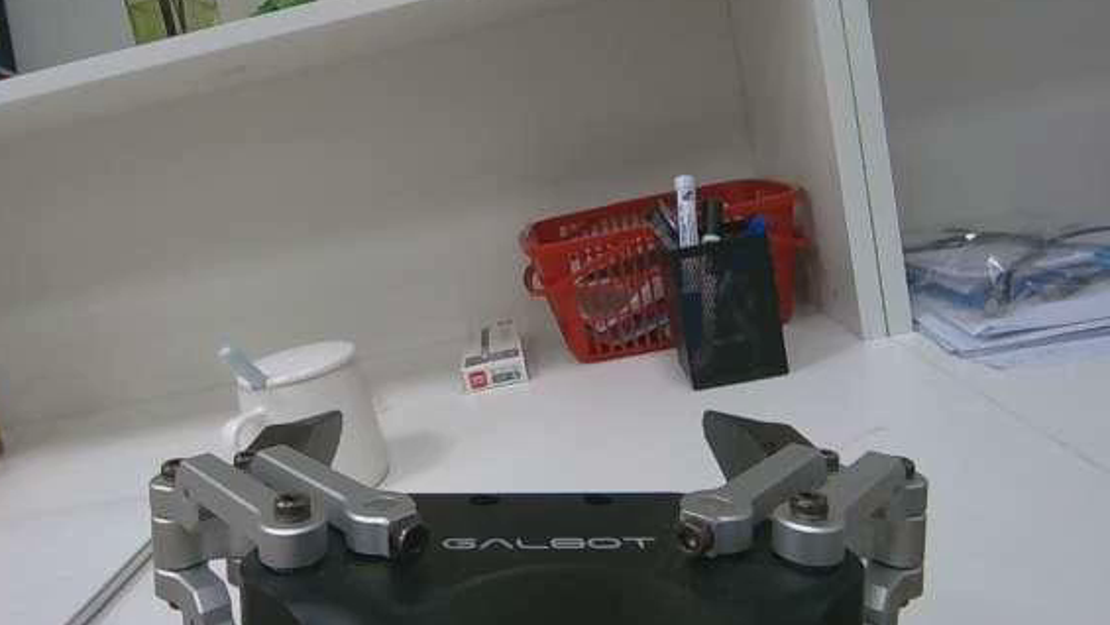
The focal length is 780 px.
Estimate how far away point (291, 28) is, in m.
0.589
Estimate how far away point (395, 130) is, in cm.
82.8
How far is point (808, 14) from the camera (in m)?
0.580
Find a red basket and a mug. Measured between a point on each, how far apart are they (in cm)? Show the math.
Red basket: at (592, 258), depth ≈ 65.4 cm
Mug: at (313, 380), depth ≈ 50.3 cm
Offset in the image plane ≈ 21.6 cm
Depth offset = 65.4 - 50.3 = 15.1 cm
Total distance = √(offset in the image plane² + depth offset²) = √(21.6² + 15.1²) = 26.4 cm
